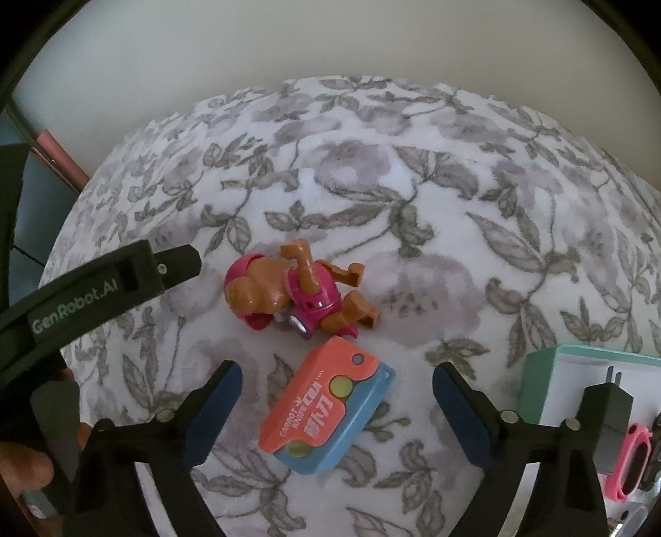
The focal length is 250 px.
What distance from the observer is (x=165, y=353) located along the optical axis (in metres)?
0.154

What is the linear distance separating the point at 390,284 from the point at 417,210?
2.18 inches

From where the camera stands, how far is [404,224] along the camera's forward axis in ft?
0.500

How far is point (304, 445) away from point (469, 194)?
182mm

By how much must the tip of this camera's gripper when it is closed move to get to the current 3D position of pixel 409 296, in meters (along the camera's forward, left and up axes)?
(0.008, -0.040, 0.033)

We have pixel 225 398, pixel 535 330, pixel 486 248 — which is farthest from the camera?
pixel 486 248

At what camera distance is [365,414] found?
0.105m

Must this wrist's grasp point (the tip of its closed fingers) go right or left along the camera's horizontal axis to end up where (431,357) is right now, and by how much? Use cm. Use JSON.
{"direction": "right", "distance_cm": 5.0}

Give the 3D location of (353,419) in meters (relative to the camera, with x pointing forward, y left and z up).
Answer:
(0.104, -0.008, -0.057)

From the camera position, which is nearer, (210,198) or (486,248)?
(486,248)

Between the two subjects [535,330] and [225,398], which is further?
[535,330]

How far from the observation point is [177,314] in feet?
0.534

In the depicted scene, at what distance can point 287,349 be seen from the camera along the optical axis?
0.139 meters

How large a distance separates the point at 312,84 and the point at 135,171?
0.302 metres

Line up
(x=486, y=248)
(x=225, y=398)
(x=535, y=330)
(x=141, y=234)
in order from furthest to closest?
(x=141, y=234) > (x=486, y=248) > (x=535, y=330) > (x=225, y=398)

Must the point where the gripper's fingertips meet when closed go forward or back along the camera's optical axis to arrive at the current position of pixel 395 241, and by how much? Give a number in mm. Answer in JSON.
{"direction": "forward", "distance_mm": 20}

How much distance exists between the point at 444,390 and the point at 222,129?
342 millimetres

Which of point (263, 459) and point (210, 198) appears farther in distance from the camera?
point (210, 198)

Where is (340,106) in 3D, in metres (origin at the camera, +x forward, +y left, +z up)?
(0.216, -0.005, 0.194)

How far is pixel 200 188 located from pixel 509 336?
27.8cm

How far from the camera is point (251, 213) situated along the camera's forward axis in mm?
178

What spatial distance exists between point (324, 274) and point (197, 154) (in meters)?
0.252

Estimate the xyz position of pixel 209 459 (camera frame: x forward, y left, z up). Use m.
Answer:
(0.122, 0.081, -0.108)

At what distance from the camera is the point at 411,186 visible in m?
0.160

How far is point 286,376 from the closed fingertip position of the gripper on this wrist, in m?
0.030

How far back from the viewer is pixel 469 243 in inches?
5.52

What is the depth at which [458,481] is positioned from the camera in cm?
9.6
